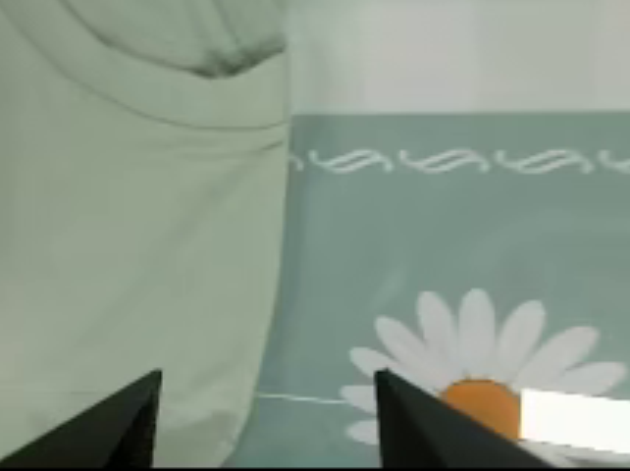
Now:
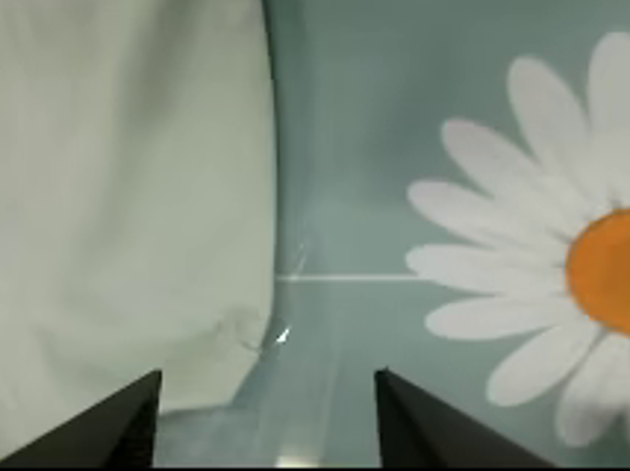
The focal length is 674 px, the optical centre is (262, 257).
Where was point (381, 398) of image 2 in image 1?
on the gripper
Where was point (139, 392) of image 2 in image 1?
on the gripper
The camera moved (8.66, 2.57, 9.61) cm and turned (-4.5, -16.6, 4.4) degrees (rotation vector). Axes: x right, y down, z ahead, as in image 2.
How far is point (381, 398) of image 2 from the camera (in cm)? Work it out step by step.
Same point in image 1: it moves with the camera, so can't triangulate
Depth ≈ 18.9 cm
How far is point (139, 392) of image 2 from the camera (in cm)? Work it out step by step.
Same point in image 1: it moves with the camera, so can't triangulate
Depth ≈ 17.4 cm
